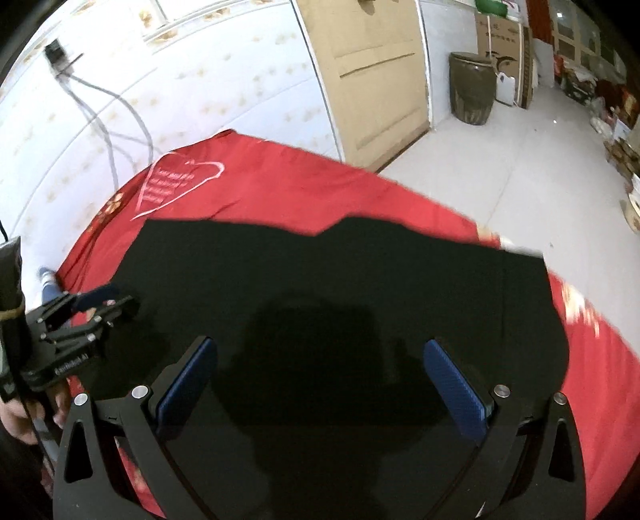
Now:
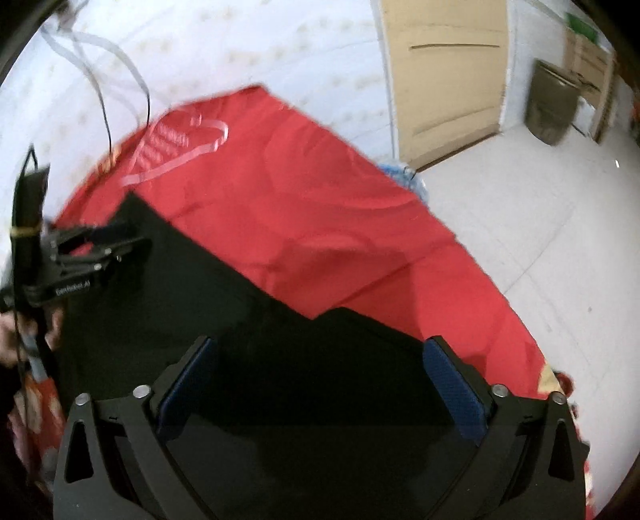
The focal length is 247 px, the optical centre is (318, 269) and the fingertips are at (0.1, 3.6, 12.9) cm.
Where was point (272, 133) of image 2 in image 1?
[261, 157]
